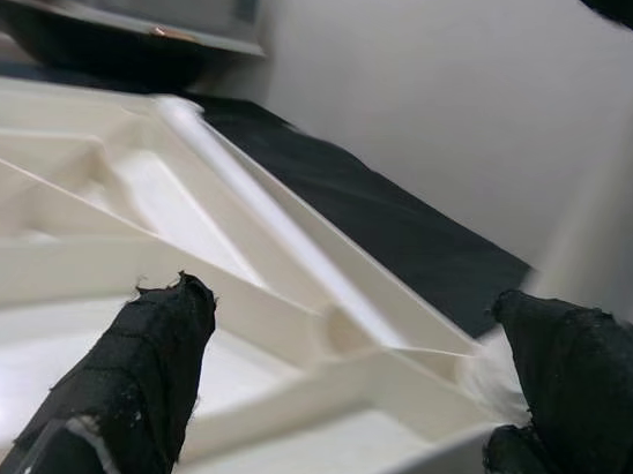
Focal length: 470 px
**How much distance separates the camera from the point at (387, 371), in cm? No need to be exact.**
21 cm

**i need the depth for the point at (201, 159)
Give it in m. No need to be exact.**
0.38 m

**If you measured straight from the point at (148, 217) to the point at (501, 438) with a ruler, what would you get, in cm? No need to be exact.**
28 cm

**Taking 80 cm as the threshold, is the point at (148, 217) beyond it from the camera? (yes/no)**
no

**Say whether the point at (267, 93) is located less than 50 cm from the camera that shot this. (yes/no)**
no

